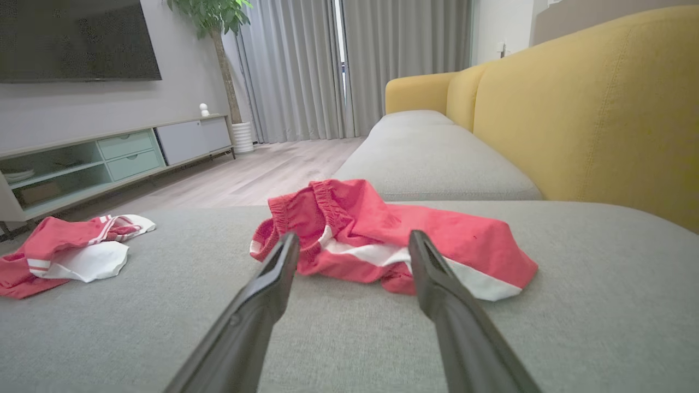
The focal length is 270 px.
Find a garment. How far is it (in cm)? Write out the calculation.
Pixel: (353, 230)
Edge pixels: (272, 215), (537, 267)
Span in the image = √((537 - 272)² + (267 - 215)²) = 270 px
Actual span ≈ 27.4 cm
Distance from the camera = focal length × actual span / span in the image = 270 × 27.4 / 270 = 27.4 cm
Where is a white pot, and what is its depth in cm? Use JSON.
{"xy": [241, 129], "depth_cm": 327.4}
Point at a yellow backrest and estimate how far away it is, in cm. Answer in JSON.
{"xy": [586, 112], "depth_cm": 51.7}
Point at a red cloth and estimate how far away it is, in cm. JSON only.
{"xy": [59, 235], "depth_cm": 36.7}
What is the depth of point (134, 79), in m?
2.224
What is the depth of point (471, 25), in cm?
299.6
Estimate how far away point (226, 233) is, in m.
0.426
